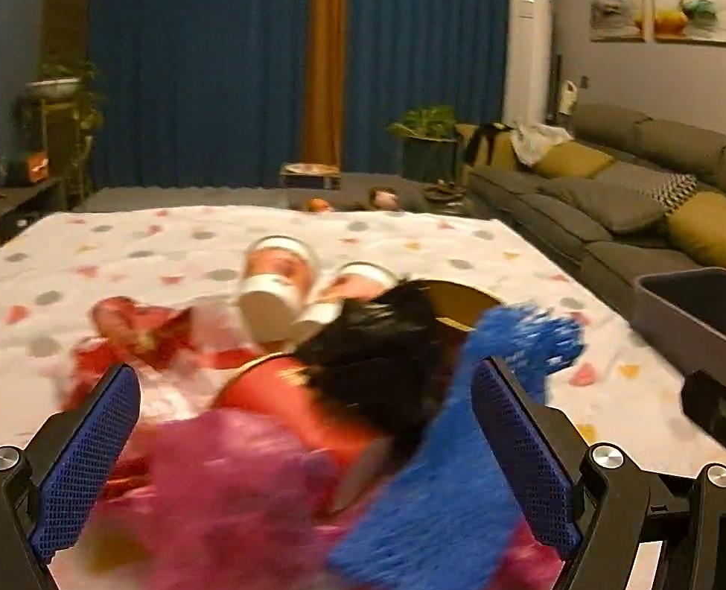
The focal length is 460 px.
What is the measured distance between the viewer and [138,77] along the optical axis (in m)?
2.682

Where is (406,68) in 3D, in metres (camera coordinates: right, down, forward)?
(0.357, -1.631, 3.023)

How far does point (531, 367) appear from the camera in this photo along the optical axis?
212 millimetres

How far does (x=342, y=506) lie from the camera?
213mm

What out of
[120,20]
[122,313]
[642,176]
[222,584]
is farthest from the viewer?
[120,20]

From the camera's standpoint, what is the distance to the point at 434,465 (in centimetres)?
20.0

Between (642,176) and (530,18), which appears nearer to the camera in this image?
(642,176)

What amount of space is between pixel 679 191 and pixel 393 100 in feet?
7.068

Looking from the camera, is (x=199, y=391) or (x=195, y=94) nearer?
(x=199, y=391)

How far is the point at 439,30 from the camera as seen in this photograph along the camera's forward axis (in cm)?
292.7

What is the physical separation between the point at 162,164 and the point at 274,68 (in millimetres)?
1078

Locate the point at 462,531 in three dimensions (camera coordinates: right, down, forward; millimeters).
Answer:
(45, 101, 172)

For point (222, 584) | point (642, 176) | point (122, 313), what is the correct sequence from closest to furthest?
1. point (222, 584)
2. point (122, 313)
3. point (642, 176)

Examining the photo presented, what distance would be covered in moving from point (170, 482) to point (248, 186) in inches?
127.97

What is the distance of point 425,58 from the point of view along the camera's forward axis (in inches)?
118.54

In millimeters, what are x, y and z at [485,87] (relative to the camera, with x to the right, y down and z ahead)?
(988, -1568, 3178)

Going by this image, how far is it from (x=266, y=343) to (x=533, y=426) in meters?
0.296

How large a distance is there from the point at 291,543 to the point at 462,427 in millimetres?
96

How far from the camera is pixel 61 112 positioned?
5.744 ft

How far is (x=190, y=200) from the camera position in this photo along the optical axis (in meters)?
2.840

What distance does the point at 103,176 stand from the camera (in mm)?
2938

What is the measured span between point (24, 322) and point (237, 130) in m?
2.984

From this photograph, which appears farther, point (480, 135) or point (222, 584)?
point (480, 135)
